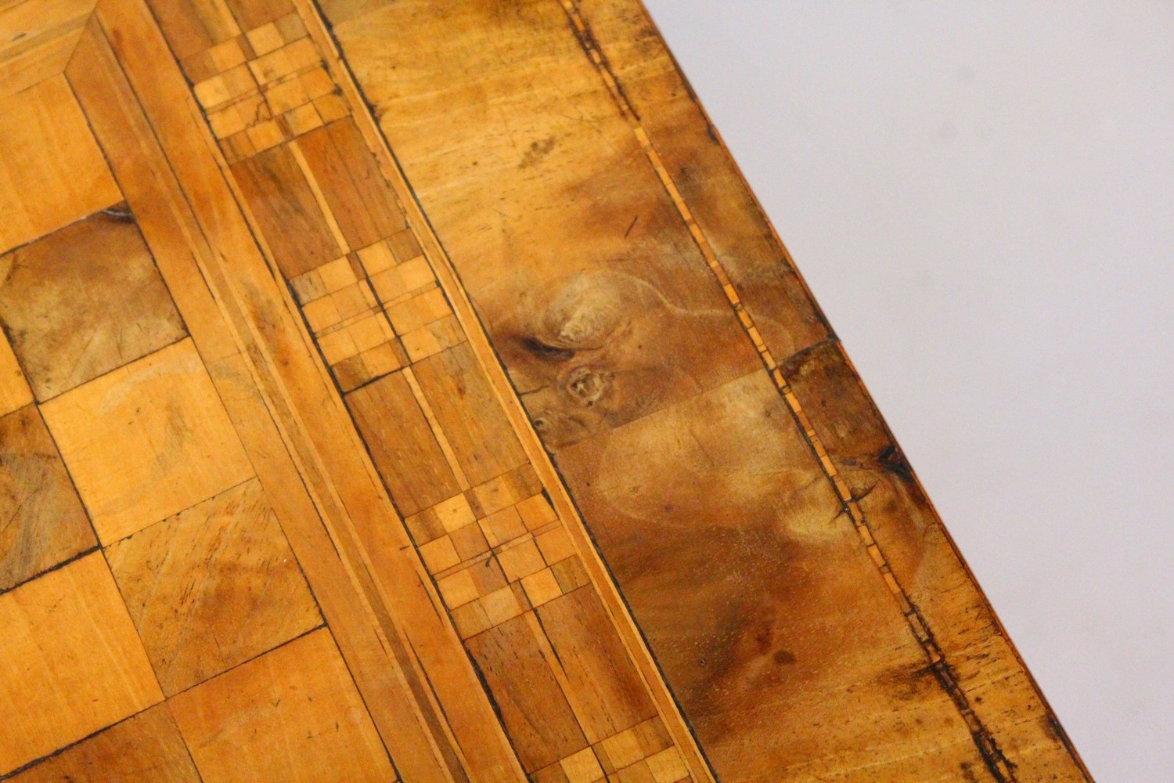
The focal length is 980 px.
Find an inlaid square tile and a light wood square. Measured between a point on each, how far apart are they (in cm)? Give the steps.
Inlaid square tile: at (147, 440), depth ≈ 23.9 cm
Light wood square: at (211, 587), depth ≈ 23.5 cm
Offset across the image ≈ 3.9 cm
Depth offset = 23.9 - 23.5 = 0.4 cm
Straight-line distance = sqrt(offset across the image^2 + depth offset^2) = sqrt(3.9^2 + 0.4^2) = 3.9 cm
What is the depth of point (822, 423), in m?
0.237
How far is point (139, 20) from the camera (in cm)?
25.1
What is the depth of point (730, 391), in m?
0.239
